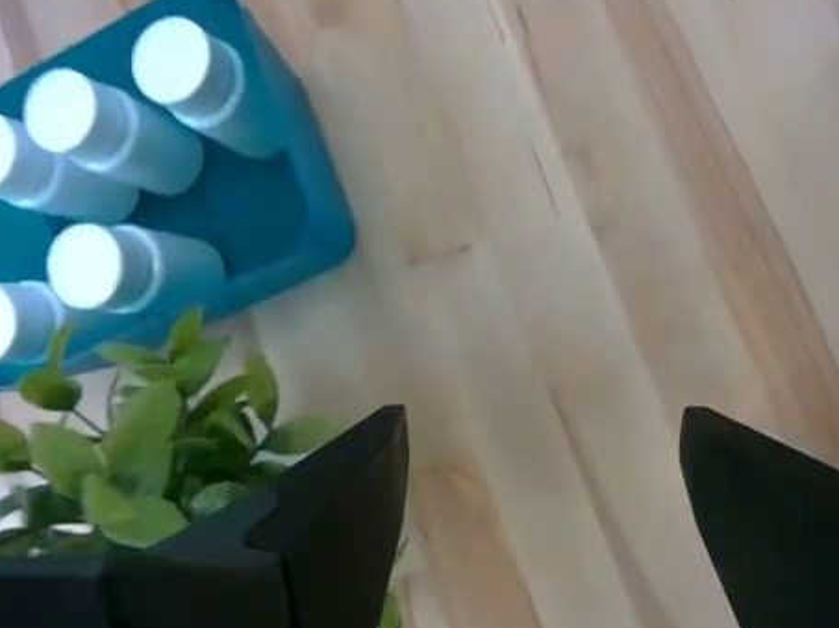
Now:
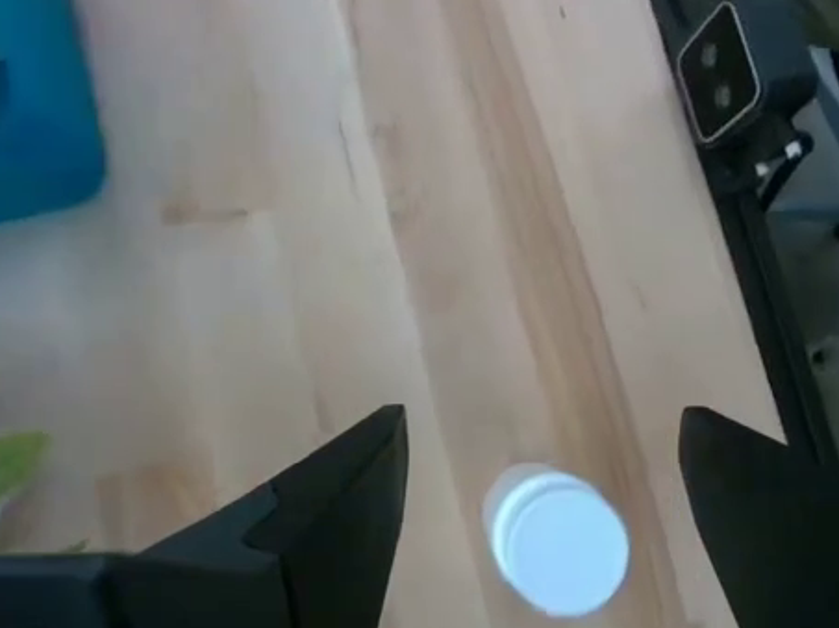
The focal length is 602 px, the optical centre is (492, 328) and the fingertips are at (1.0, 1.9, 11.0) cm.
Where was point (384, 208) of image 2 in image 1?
[584, 221]
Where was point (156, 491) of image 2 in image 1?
[443, 485]
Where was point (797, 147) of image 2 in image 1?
out of view
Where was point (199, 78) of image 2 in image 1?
[410, 135]
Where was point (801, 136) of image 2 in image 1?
out of view
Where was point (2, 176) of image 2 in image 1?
[304, 264]
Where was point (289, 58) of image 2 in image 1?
[481, 100]
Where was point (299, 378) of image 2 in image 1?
[535, 382]
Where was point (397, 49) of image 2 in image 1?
[574, 69]
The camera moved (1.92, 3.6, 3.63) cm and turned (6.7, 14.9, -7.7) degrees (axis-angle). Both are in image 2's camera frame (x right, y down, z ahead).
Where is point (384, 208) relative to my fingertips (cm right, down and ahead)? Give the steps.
In image 1: (584, 221)
Lens distortion: small
Corrected for the turn = (584, 221) rotated by (-6.7, -14.9, 7.7) degrees = (435, 296)
Shift in y = 296 - 208 = 88 px
Pixels from centre = 296 - 328 = -32 px
Depth = (focal length · move down - pixels from centre · move ahead) / shift = (602 · 3.6 - (-32) · 3.63) / 88 = (2167.2 - (-116.16)) / 88 = 2283.36 / 88 = 25.9 cm
Right of the camera = (x - centre x) · depth / focal length = (384 - 492) · 25.9 / 602 = -4.6 cm
Down from the camera = (y - centre y) · depth / focal length = (208 - 328) · 25.9 / 602 = -5.2 cm
Offset = (right, down, depth) - fingertips = (-4.6, -5.2, 25.9) - (1.0, 1.9, 11.0) = (-5.6, -7.1, 14.9) cm
Between the fingers? no
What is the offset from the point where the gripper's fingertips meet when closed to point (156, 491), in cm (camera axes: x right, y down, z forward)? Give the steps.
In image 1: (443, 485)
Lens distortion: small
Corrected for the turn = (443, 485) rotated by (-6.7, -14.9, 7.7) degrees = (245, 556)
Shift in x = 245 - 156 = 89 px
Pixels from centre = 245 - 492 = -247 px
Depth = (focal length · move right - pixels from centre · move ahead) / shift = (602 · 1.92 - (-247) · 3.63) / 89 = (1155.84 - (-896.61)) / 89 = 2052.45 / 89 = 23.1 cm
Right of the camera = (x - centre x) · depth / focal length = (156 - 492) · 23.1 / 602 = -12.9 cm
Down from the camera = (y - centre y) · depth / focal length = (491 - 328) · 23.1 / 602 = 6.3 cm
Offset = (right, down, depth) - fingertips = (-12.9, 6.3, 23.1) - (1.0, 1.9, 11.0) = (-13.9, 4.4, 12.1) cm
Between the fingers? no
